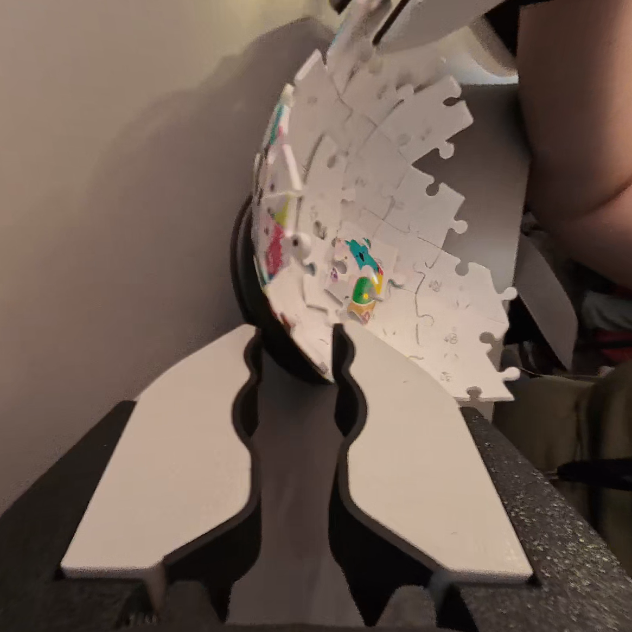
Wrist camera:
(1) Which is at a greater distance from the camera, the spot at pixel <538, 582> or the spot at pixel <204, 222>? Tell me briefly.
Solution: The spot at pixel <204, 222> is deeper.
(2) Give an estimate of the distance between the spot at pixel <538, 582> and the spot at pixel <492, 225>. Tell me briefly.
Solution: roughly 26 cm
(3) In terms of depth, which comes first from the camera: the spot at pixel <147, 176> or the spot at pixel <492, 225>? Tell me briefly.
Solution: The spot at pixel <147, 176> is closest.
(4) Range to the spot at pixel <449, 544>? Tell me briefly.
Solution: Depth: 6 cm.
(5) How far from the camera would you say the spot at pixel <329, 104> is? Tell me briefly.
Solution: Estimated at 15 cm.
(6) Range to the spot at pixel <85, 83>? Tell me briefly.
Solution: Looks like 14 cm.
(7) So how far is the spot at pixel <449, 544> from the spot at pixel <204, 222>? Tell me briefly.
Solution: Somewhere around 13 cm.
